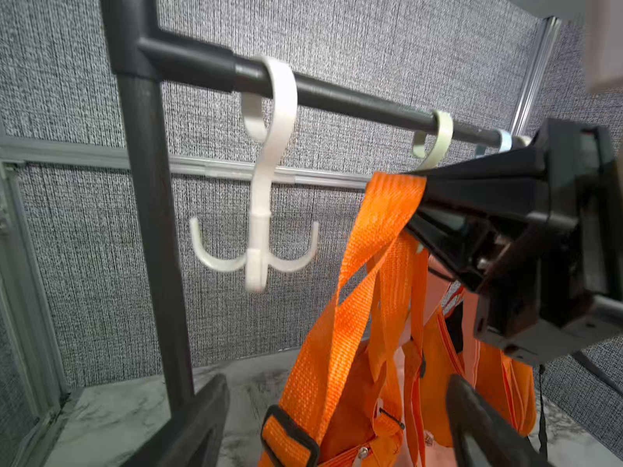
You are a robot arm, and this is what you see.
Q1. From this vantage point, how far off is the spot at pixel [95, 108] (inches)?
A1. The depth is 18.7 in.

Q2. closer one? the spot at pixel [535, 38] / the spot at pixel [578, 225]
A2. The spot at pixel [578, 225] is closer.

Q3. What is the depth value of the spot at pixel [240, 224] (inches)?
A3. Approximately 25.1 in.

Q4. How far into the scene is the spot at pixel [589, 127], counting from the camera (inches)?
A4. It's roughly 4.3 in from the lens.

